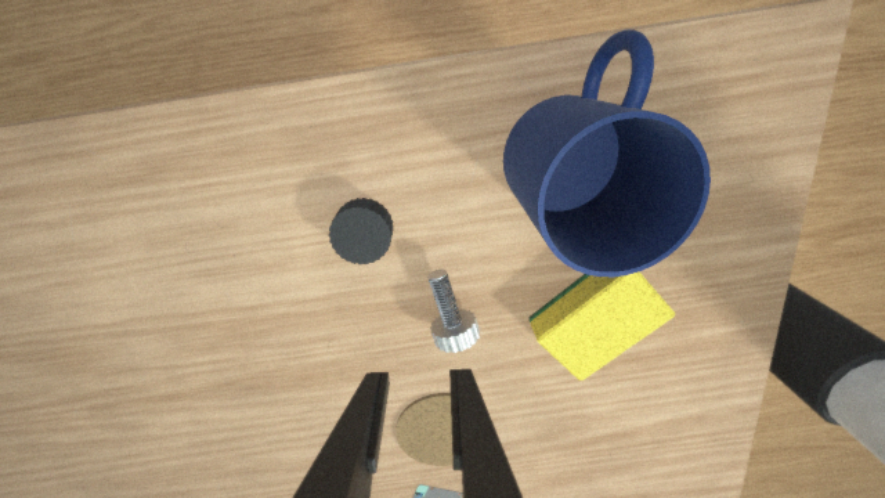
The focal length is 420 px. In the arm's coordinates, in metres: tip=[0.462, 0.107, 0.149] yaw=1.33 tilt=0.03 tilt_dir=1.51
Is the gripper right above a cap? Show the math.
Cap: pixel (361, 231)
Going straight down, the gripper lands at: (423, 194)
Error right in the picture ≈ -0.045 m
Error up in the picture ≈ -0.018 m
Picture right, in the arm's axes = (cos(yaw), sin(yaw)) = (cos(1.33), sin(1.33)) = (0.238, 0.971)
Picture up, in the arm's axes = (-sin(yaw), cos(yaw)) = (-0.971, 0.238)
Move = error right · picture right + error up · picture up = -0.045 · (0.238, 0.971) + (-0.018) · (-0.971, 0.238) = (0.007, -0.048) m
Target = tip + move = (0.462, 0.107) + (0.007, -0.048) = (0.469, 0.059) m
Distance to move = √(0.007² + (-0.048)²) = 0.049 m
Lined up (within 0.02 m)? 0.049 ≥ 0.02, so no
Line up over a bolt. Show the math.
Bolt: pixel (454, 323)
Going straight down, the gripper lands at: (423, 194)
Error right in the picture ≈ 0.019 m
Error up in the picture ≈ -0.099 m
Picture right, in the arm's axes = (cos(yaw), sin(yaw)) = (cos(1.33), sin(1.33)) = (0.238, 0.971)
Picture up, in the arm's axes = (-sin(yaw), cos(yaw)) = (-0.971, 0.238)
Move = error right · picture right + error up · picture up = 0.019 · (0.238, 0.971) + (-0.099) · (-0.971, 0.238) = (0.101, -0.005) m
Target = tip + move = (0.462, 0.107) + (0.101, -0.005) = (0.563, 0.102) m
Distance to move = √(0.101² + (-0.005)²) = 0.101 m
Already lined up (within 0.02 m)? 0.101 ≥ 0.02, so no
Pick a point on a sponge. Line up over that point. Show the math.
Sponge: pixel (598, 320)
Going straight down, the gripper lands at: (423, 194)
Error right in the picture ≈ 0.131 m
Error up in the picture ≈ -0.097 m
Picture right, in the arm's axes = (cos(yaw), sin(yaw)) = (cos(1.33), sin(1.33)) = (0.238, 0.971)
Picture up, in the arm's axes = (-sin(yaw), cos(yaw)) = (-0.971, 0.238)
Move = error right · picture right + error up · picture up = 0.131 · (0.238, 0.971) + (-0.097) · (-0.971, 0.238) = (0.125, 0.104) m
Target = tip + move = (0.462, 0.107) + (0.125, 0.104) = (0.587, 0.211) m
Distance to move = √(0.125² + 0.104²) = 0.163 m
Already lined up (within 0.02 m)? 0.163 ≥ 0.02, so no
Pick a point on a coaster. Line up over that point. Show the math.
Coaster: pixel (427, 430)
Going straight down, the gripper lands at: (423, 194)
Error right in the picture ≈ -0.009 m
Error up in the picture ≈ -0.237 m
Picture right, in the arm's axes = (cos(yaw), sin(yaw)) = (cos(1.33), sin(1.33)) = (0.238, 0.971)
Picture up, in the arm's axes = (-sin(yaw), cos(yaw)) = (-0.971, 0.238)
Move = error right · picture right + error up · picture up = -0.009 · (0.238, 0.971) + (-0.237) · (-0.971, 0.238) = (0.228, -0.065) m
Target = tip + move = (0.462, 0.107) + (0.228, -0.065) = (0.690, 0.042) m
Distance to move = √(0.228² + (-0.065)²) = 0.237 m
Already lined up (within 0.02 m)? 0.237 ≥ 0.02, so no
